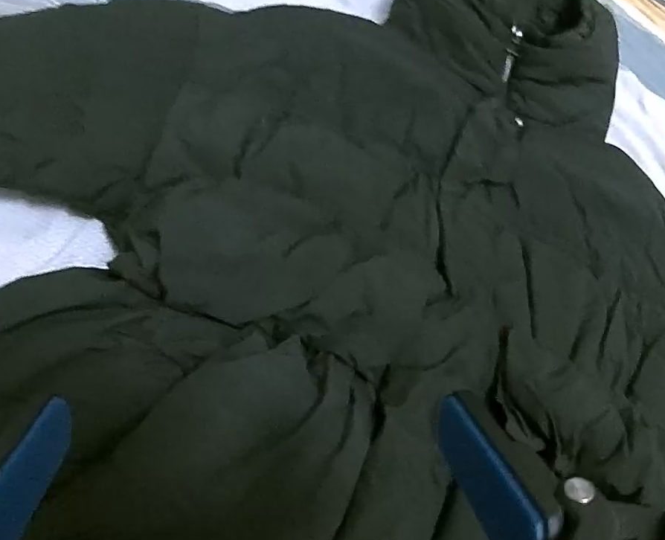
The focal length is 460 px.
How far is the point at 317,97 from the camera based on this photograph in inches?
13.41

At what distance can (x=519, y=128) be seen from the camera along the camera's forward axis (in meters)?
0.376

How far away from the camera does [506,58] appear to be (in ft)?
1.341

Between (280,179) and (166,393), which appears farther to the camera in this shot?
(280,179)

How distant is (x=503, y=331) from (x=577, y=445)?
0.303ft

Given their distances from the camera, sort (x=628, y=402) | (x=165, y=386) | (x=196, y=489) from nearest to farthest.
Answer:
1. (x=196, y=489)
2. (x=165, y=386)
3. (x=628, y=402)

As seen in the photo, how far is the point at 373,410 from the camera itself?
23.3 cm

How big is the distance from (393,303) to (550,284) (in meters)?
0.150

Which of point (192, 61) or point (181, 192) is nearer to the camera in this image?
point (181, 192)

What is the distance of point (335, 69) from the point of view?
352mm

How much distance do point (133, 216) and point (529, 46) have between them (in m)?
0.408

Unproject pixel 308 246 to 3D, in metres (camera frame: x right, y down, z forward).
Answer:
(-0.014, -0.013, 0.258)

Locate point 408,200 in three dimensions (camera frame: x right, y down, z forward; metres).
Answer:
(0.054, -0.048, 0.317)

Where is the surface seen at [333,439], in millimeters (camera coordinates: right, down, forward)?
(2, 81, 211)

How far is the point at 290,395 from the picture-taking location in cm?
21.6

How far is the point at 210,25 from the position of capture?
346 mm

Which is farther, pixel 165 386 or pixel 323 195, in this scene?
pixel 323 195

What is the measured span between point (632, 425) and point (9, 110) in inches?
18.97

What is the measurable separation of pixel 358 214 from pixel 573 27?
34.8 centimetres

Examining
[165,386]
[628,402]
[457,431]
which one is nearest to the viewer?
[457,431]

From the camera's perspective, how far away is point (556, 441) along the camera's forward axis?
0.250m

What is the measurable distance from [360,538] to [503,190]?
0.923 ft

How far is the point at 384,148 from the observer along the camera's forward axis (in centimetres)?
33.7
